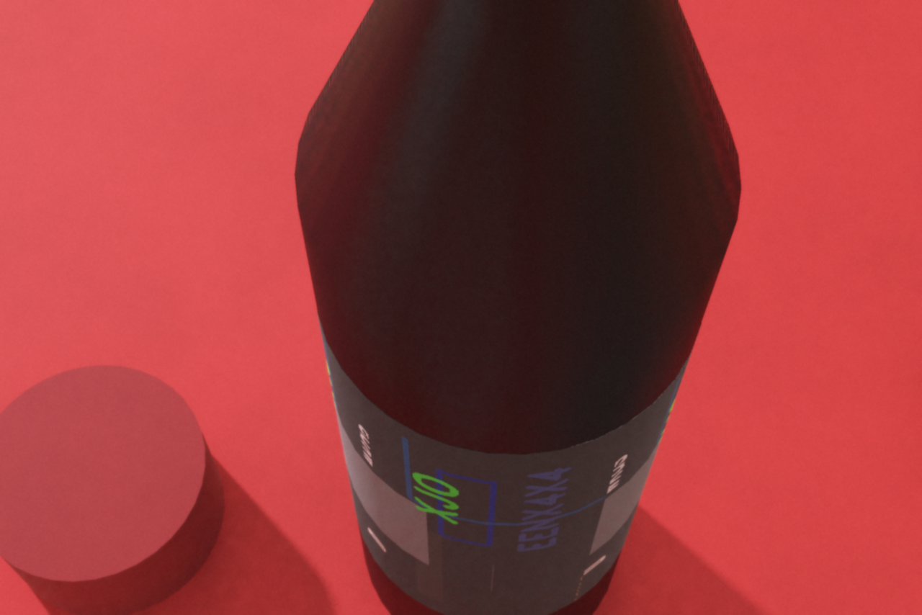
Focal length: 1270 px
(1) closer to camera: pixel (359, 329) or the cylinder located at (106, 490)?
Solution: pixel (359, 329)
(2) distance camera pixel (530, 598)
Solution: 30.7 cm
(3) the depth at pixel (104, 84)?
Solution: 46.2 cm
